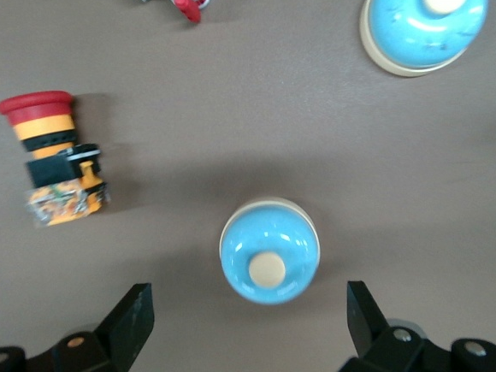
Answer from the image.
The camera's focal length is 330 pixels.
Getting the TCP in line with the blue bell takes 1.0 cm right and 1.1 cm up.
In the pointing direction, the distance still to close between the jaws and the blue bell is 2.0 cm.
